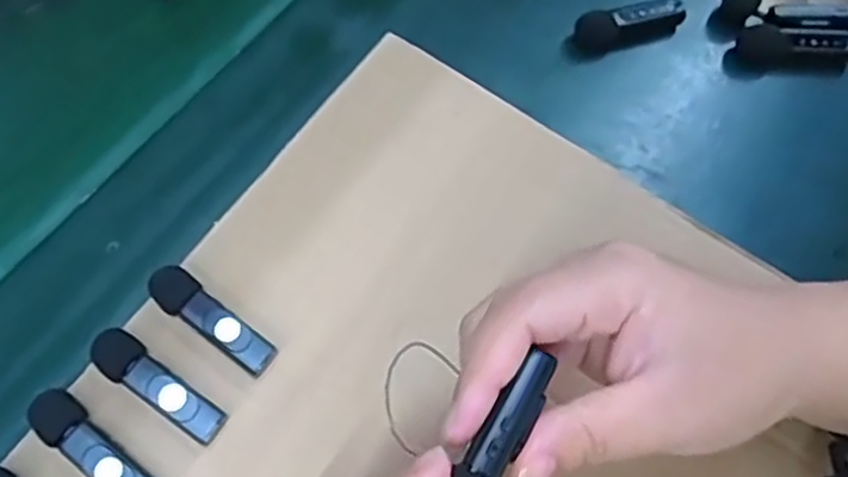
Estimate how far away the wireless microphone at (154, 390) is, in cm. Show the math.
Opposite edges: (97, 337), (216, 436)
Real span across the line of sight ≈ 6.6 cm
Apparent span = √((216 - 97)² + (436 - 337)²) = 155 px
Focal length ≈ 760 px
Distance from the camera = focal length × real span / apparent span = 760 × 6.6 / 155 = 32.4 cm
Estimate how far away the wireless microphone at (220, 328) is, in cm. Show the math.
Opposite edges: (154, 273), (266, 369)
Real span across the line of sight ≈ 6.6 cm
Apparent span = √((266 - 154)² + (369 - 273)²) = 148 px
Distance from the camera = focal length × real span / apparent span = 760 × 6.6 / 148 = 33.9 cm
